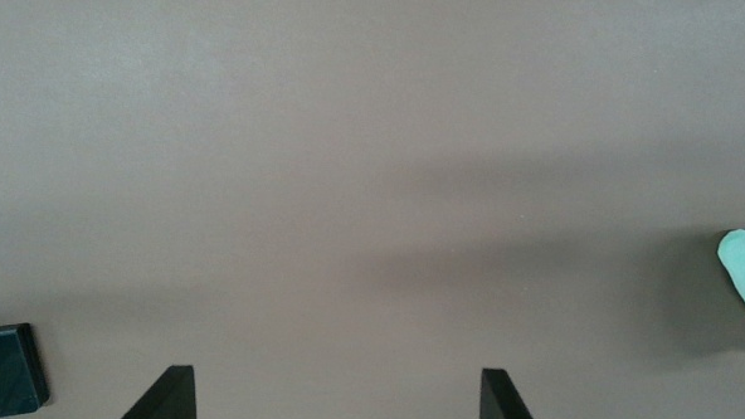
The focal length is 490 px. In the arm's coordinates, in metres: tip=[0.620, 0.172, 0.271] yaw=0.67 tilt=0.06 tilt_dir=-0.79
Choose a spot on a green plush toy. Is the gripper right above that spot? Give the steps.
Green plush toy: at (744, 251)
Where the gripper would land: (357, 217)
Gap right in the picture ≈ 0.337 m
Gap up in the picture ≈ -0.030 m
Picture right, in the arm's axes = (cos(yaw), sin(yaw)) = (cos(0.67), sin(0.67)) = (0.784, 0.621)
Picture up, in the arm's axes = (-sin(yaw), cos(yaw)) = (-0.621, 0.784)
Move = gap right * picture right + gap up * picture up = 0.337 * (0.784, 0.621) + (-0.030) * (-0.621, 0.784) = (0.283, 0.186) m
New position = tip + move = (0.620, 0.172) + (0.283, 0.186) = (0.903, 0.358) m
Distance to move = sqrt(0.283^2 + 0.186^2) = 0.339 m
Lined up (within 0.02 m)? 0.339 >= 0.02, so no
